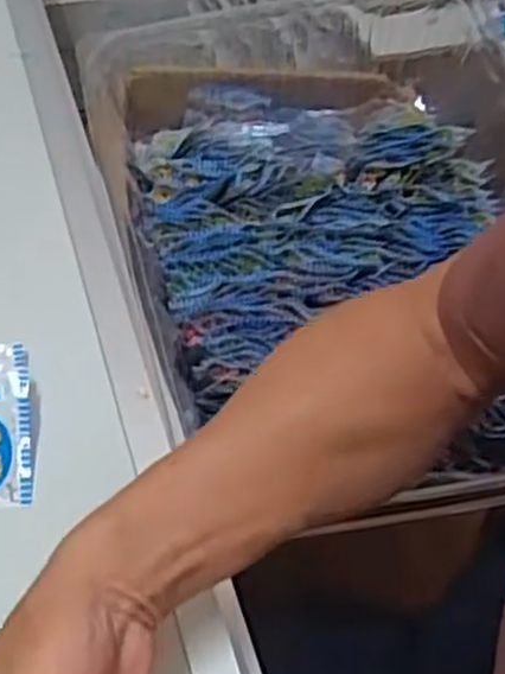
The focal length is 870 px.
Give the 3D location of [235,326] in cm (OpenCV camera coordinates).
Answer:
(-1.3, -0.8, 66.0)

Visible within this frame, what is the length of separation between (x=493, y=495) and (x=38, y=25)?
2.063 ft

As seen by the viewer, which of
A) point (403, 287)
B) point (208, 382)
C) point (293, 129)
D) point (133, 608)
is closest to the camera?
point (133, 608)

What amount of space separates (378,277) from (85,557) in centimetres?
38.1

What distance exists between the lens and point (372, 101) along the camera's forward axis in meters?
0.871

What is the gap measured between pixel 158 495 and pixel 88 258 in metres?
0.341

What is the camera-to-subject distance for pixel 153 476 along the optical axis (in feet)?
1.304

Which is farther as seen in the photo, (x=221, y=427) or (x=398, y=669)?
(x=398, y=669)

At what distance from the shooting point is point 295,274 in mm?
683

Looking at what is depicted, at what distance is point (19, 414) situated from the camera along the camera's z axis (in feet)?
1.679

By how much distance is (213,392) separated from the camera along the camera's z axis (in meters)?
0.649

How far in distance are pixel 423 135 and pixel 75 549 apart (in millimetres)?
509

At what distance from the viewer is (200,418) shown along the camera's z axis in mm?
652

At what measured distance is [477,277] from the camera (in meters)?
0.406

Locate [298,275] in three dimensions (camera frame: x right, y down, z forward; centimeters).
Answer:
(3.5, -4.8, 68.2)

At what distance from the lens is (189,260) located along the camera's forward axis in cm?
68.3

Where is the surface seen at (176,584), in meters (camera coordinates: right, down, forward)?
(-0.034, 0.108, 0.387)

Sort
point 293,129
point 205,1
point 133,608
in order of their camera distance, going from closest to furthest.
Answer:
1. point 133,608
2. point 293,129
3. point 205,1

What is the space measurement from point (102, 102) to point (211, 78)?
0.139 m

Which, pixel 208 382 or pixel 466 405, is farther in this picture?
pixel 208 382

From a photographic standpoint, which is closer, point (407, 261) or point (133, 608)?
point (133, 608)

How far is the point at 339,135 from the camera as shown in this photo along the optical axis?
87.9 centimetres

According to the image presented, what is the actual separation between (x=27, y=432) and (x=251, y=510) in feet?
0.560
